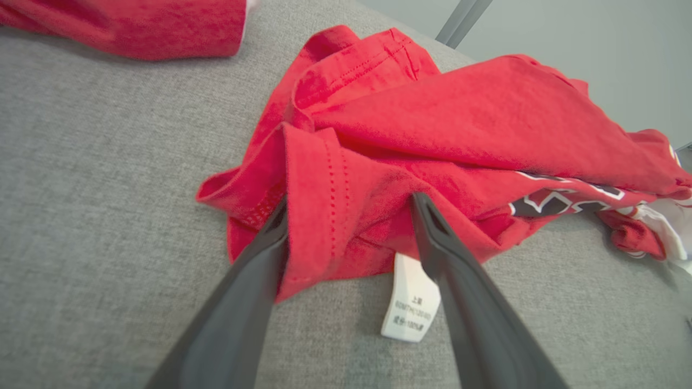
Prompt: Give me the depth of the spot at pixel (430, 340). Answer in a sentence.
Response: The camera's distance to the spot at pixel (430, 340) comes out to 10.9 cm.

Prompt: Give me the depth of the garment located at (459, 119). Answer in a sentence.
Response: The camera's distance to the garment located at (459, 119) comes out to 12.9 cm.

Prompt: Give me the depth of the spot at pixel (573, 112). Answer in a sentence.
Response: The camera's distance to the spot at pixel (573, 112) comes out to 14.3 cm.

Prompt: Give me the depth of the spot at pixel (460, 101). Answer in a sentence.
Response: The camera's distance to the spot at pixel (460, 101) comes out to 13.4 cm.

Prompt: Give me the depth of the spot at pixel (230, 242). Answer in a sentence.
Response: The camera's distance to the spot at pixel (230, 242) comes out to 9.4 cm.

Prompt: Give me the depth of the spot at pixel (102, 64). Answer in a sentence.
Response: The camera's distance to the spot at pixel (102, 64) comes out to 10.8 cm.

Prompt: How far from the camera would you say the spot at pixel (506, 122) is? Answer in a sentence.
Response: Measured from the camera, the spot at pixel (506, 122) is 13.5 cm away.

Prompt: Estimate the true distance between the spot at pixel (460, 101) and the garment located at (459, 119). Answer in a sentence.
Response: The direct distance between the spot at pixel (460, 101) and the garment located at (459, 119) works out to 1.2 cm.

